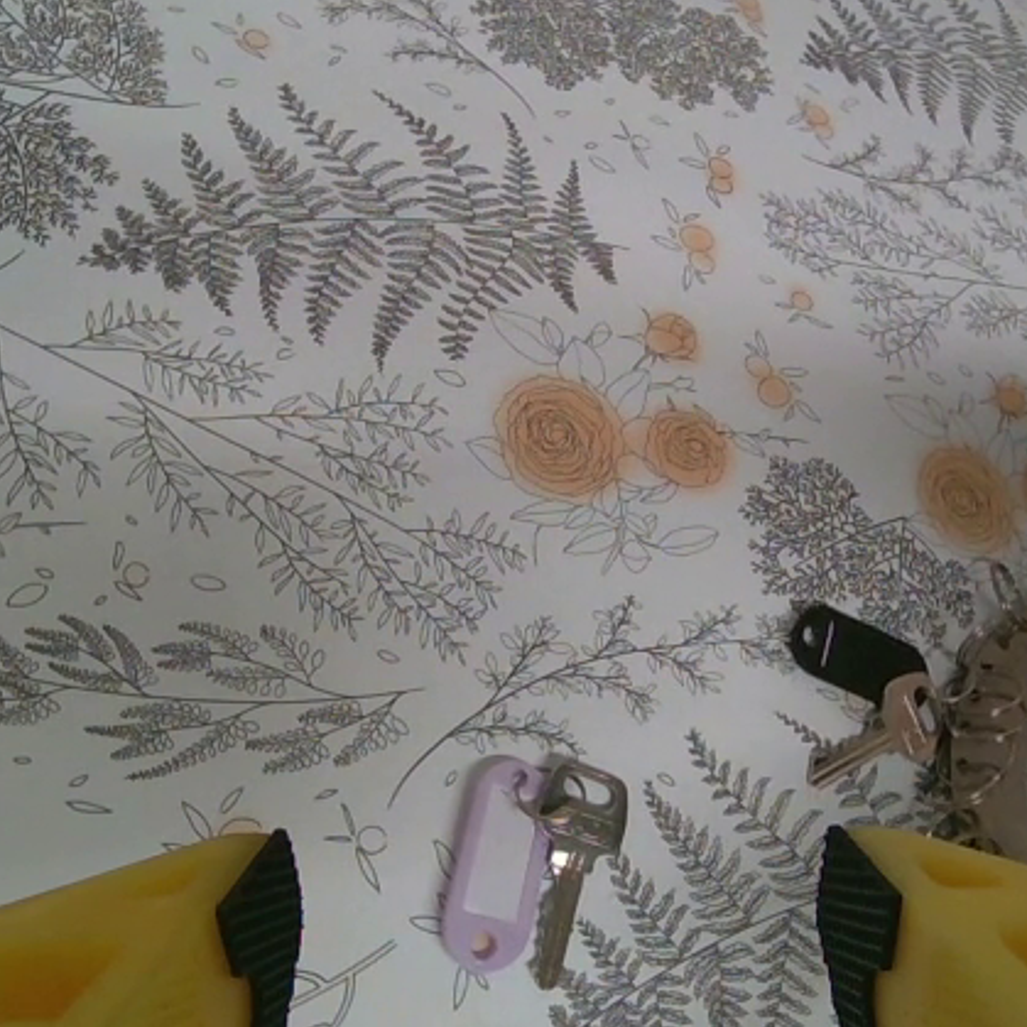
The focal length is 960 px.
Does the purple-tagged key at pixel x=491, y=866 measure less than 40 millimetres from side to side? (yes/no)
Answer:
yes
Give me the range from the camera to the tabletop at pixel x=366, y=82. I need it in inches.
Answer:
around 12.1 inches
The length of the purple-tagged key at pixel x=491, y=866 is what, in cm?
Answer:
around 4.9 centimetres
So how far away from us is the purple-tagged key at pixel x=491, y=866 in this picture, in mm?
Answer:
around 229 millimetres
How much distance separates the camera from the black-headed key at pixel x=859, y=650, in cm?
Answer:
around 28.4 centimetres
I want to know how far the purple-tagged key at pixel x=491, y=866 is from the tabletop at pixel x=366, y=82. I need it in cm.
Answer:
around 24.3 centimetres
